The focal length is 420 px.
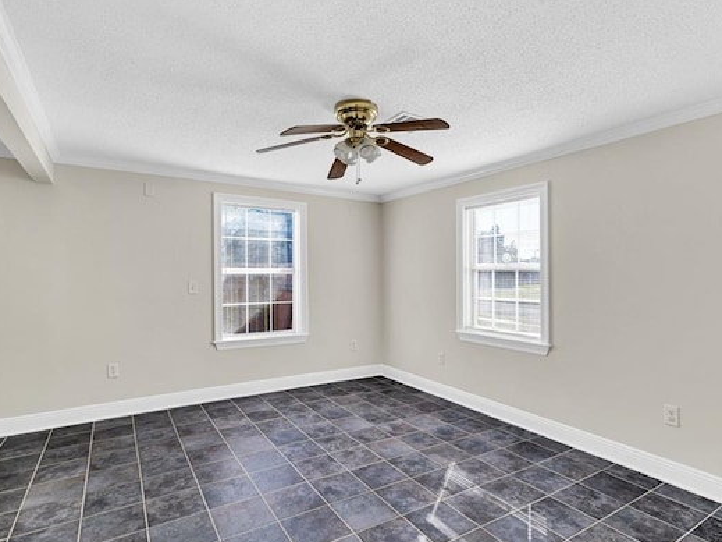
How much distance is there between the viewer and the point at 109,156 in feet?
12.4

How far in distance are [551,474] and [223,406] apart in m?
3.05

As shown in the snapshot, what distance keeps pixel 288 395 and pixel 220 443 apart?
4.47ft

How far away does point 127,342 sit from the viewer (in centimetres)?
402

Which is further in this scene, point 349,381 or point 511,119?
point 349,381

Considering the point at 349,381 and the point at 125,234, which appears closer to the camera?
the point at 125,234

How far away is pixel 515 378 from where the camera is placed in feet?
12.2

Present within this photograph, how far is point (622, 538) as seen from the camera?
2048 millimetres

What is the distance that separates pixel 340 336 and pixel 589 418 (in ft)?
9.58

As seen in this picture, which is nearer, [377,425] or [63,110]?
[63,110]

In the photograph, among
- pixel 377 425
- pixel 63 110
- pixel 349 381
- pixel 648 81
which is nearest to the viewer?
pixel 648 81

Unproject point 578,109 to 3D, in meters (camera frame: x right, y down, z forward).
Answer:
(1.37, -1.02, 2.64)

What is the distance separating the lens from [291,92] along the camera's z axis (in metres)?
2.44

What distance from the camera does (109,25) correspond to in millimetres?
1841

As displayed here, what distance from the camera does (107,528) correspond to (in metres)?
2.20

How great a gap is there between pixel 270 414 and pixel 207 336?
42.7 inches

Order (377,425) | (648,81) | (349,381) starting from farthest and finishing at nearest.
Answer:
(349,381) > (377,425) > (648,81)

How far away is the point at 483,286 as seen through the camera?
420cm

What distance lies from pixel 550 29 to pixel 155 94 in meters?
2.12

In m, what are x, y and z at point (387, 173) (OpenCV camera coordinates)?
(0.28, -0.99, 4.30)

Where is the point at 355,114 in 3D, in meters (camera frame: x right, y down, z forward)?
(-0.03, -0.92, 2.52)

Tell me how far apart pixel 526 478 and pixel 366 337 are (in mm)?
2974

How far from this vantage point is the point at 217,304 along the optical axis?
14.6ft
